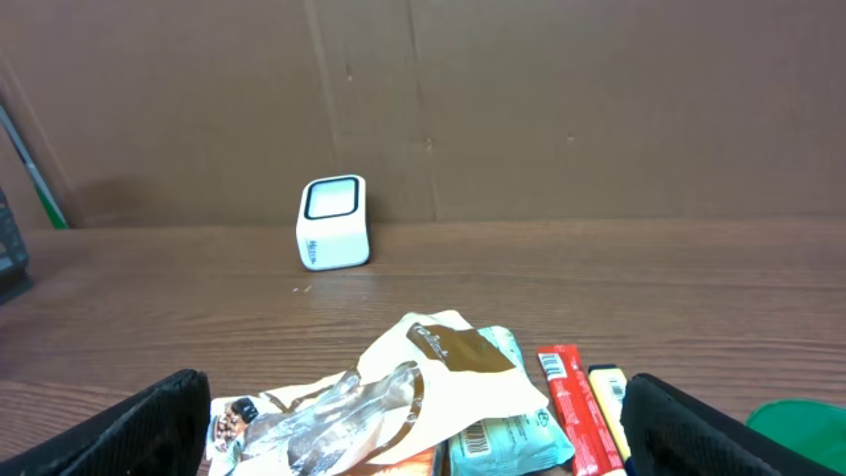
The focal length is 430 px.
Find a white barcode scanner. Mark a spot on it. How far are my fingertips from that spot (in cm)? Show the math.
Where the fingertips would meet: pixel (418, 393), depth ≈ 9.5 cm
White barcode scanner: pixel (333, 242), depth ≈ 54.6 cm
Forward = object depth - fingertip depth = 54.6 - 9.5 = 45.1 cm
Right of the fingertips ≈ -10.8 cm
Down from the fingertips ≈ -2.7 cm
Straight-line distance = √(forward² + right² + down²) = √(45.1² + (-10.8)² + (-2.7)²) = 46.5 cm
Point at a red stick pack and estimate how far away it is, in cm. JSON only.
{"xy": [565, 388], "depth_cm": 31.9}
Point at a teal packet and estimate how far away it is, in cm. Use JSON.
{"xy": [518, 444], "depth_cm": 26.6}
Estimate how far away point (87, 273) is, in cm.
65.8
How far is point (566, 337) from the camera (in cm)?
38.4
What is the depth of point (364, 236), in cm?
54.5
